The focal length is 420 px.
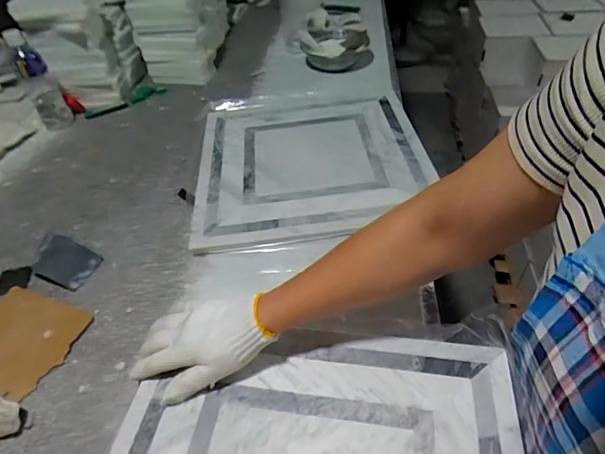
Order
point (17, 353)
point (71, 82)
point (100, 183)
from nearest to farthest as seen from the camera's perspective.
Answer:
1. point (17, 353)
2. point (100, 183)
3. point (71, 82)

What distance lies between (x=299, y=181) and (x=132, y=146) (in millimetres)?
404

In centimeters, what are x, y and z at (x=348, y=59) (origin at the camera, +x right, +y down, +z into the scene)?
(11.8, -43.4, 108.8)

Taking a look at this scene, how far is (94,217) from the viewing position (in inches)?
28.94

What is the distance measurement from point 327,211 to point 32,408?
1.507 ft

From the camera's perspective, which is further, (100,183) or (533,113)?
(100,183)

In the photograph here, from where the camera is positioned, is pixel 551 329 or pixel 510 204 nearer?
pixel 551 329

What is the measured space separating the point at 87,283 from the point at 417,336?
0.48 m

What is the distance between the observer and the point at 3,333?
21.58 inches

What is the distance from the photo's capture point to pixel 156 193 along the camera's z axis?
773 mm

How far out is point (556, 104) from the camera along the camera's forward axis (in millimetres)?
263

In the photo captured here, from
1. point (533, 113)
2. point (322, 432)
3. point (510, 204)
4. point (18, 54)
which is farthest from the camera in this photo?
point (18, 54)

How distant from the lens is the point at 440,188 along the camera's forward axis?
383 millimetres

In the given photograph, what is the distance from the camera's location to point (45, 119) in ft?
3.34

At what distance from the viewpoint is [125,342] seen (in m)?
0.55

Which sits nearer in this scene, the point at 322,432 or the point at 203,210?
the point at 322,432

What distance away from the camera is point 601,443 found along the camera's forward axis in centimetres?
20.2

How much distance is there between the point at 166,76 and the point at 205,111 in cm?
30.2

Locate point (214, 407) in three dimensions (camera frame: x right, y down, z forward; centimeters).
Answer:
(-9.5, 19.4, 44.9)

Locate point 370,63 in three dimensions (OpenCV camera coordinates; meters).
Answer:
(0.181, -0.436, 1.115)

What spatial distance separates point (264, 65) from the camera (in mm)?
1197

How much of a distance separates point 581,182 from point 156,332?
1.453 ft
